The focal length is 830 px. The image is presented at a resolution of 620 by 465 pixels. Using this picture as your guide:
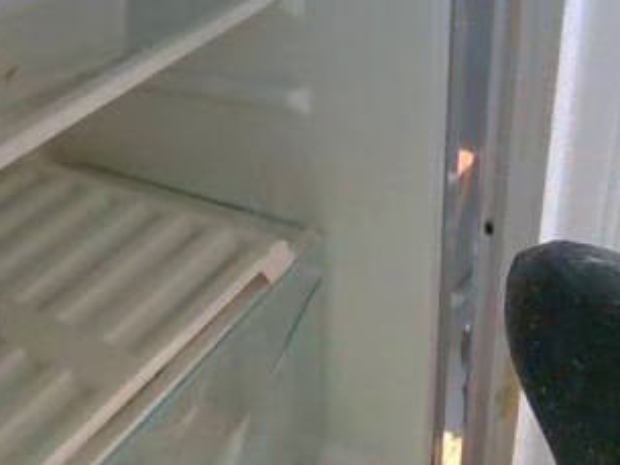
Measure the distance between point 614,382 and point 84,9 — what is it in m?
0.33

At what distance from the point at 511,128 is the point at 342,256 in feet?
0.52

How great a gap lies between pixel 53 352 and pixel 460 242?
0.26m

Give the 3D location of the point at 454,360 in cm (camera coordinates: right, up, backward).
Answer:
(10.1, -9.1, -60.1)

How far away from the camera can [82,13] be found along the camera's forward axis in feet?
1.20

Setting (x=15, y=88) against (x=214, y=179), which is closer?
(x=15, y=88)

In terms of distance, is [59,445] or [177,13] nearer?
[59,445]

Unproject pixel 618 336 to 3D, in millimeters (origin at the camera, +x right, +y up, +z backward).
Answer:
(29, -10, -83)

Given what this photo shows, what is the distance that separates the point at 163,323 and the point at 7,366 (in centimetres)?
9.2

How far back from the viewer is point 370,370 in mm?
634

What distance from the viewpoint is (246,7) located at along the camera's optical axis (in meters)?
0.45

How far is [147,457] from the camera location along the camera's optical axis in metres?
0.46

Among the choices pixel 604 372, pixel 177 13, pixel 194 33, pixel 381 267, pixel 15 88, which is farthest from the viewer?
pixel 381 267

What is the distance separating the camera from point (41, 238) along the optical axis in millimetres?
544

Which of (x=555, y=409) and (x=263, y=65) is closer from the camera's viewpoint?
(x=555, y=409)

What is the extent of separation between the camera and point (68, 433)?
0.40 meters

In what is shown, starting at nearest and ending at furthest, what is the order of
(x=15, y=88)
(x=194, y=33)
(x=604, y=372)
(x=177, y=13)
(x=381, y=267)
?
1. (x=604, y=372)
2. (x=15, y=88)
3. (x=194, y=33)
4. (x=177, y=13)
5. (x=381, y=267)

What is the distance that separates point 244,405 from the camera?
0.56m

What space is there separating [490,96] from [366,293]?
7.03 inches

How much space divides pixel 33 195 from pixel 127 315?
0.17 m

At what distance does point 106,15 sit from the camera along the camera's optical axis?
14.88 inches

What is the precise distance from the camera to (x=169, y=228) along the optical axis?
0.55 metres

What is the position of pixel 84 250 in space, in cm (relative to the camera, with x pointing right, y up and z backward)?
(-14.9, -1.3, -53.3)
